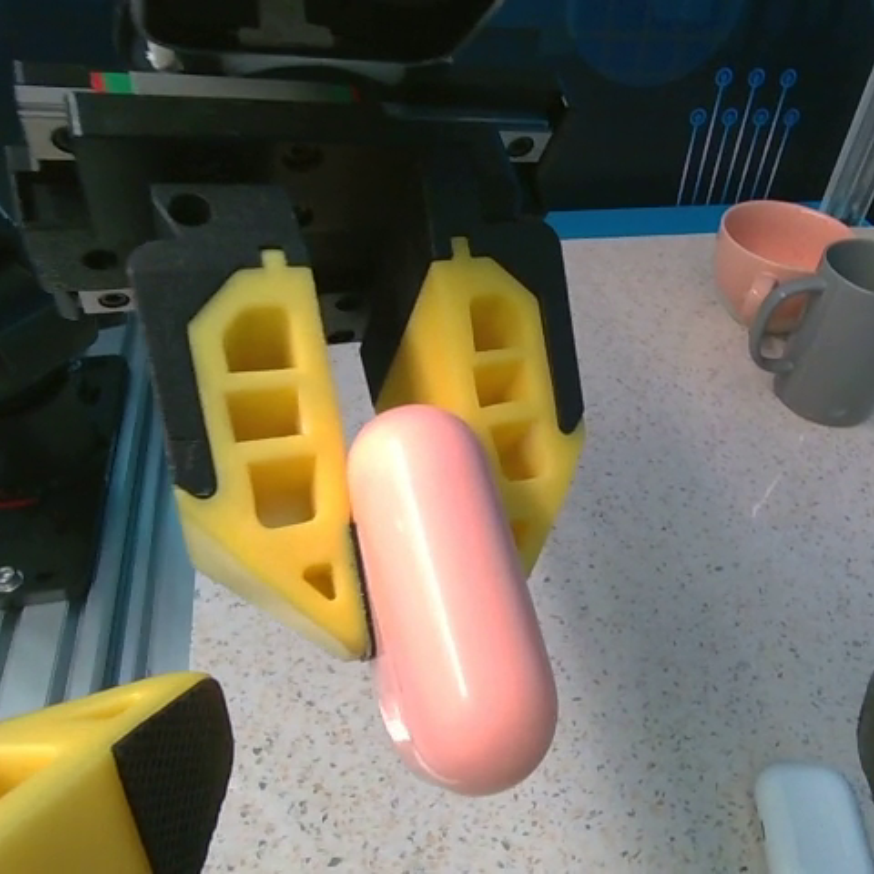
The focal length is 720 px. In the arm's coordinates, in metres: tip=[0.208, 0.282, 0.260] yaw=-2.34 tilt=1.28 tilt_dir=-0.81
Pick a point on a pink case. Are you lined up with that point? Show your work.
Pink case: at (450, 603)
Where the gripper would land if lowered vertically: (539, 730)
Offset right in the image ≈ -0.013 m
Offset up in the image ≈ 0.012 m
Image right, in the arm's axes = (cos(yaw), sin(yaw)) = (cos(-2.34), sin(-2.34)) = (-0.696, -0.718)
Image up, in the arm's axes = (-sin(yaw), cos(yaw)) = (0.718, -0.696)
Move = offset right × image right + offset up × image up = -0.013 × (-0.696, -0.718) + 0.012 × (0.718, -0.696) = (0.018, 0.001) m
New position = tip + move = (0.208, 0.282) + (0.018, 0.001) = (0.226, 0.283) m
Length of the move = √(0.018² + 0.001²) = 0.018 m
Lined up (within 0.02 m)? 0.018 < 0.02, so yes
